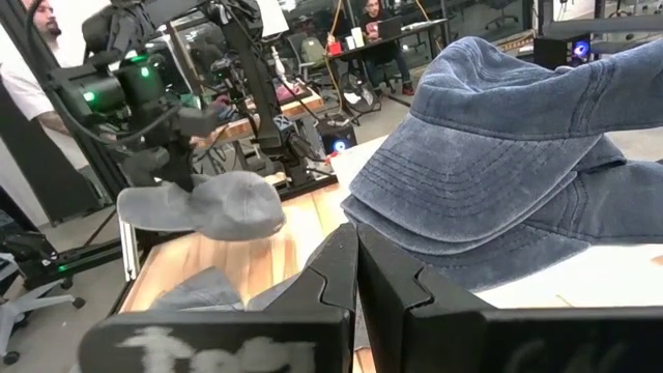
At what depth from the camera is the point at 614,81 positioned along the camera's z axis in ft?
0.602

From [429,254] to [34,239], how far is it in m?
0.891

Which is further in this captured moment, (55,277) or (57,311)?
(57,311)

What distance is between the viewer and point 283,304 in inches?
2.36

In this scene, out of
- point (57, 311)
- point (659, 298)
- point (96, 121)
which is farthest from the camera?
point (57, 311)

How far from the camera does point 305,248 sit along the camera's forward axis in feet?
1.945

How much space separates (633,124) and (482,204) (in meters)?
0.098

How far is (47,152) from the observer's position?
129.16 inches

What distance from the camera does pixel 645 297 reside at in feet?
0.613

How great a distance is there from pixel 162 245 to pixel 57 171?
11.626ft

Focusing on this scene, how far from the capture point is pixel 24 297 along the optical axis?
7.944 ft

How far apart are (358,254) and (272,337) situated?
0.190 ft

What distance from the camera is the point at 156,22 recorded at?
0.473 metres

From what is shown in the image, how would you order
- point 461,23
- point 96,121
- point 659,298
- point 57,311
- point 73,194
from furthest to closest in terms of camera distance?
point 461,23 → point 73,194 → point 57,311 → point 96,121 → point 659,298

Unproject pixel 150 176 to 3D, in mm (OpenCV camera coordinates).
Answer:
(-262, -14, 488)

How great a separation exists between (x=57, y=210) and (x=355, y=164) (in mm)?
4220

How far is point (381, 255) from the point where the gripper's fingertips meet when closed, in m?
0.027

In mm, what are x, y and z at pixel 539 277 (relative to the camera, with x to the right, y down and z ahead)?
(131, 57, 209)

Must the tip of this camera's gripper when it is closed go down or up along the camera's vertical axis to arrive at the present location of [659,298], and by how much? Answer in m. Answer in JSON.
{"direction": "down", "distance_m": 0.044}

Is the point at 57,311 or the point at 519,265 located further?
the point at 57,311

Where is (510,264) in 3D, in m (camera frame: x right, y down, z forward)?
(0.112, 0.049, 0.209)

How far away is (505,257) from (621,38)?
3780 millimetres

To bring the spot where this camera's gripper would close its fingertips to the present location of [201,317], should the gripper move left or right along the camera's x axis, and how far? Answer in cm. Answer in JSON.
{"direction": "left", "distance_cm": 2.4}

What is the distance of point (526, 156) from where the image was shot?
0.206 metres

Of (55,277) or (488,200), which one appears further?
(55,277)

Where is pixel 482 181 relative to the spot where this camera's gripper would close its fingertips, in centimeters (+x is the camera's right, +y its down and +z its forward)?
(8.2, -2.1, 9.5)

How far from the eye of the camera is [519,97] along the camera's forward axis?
0.201 meters
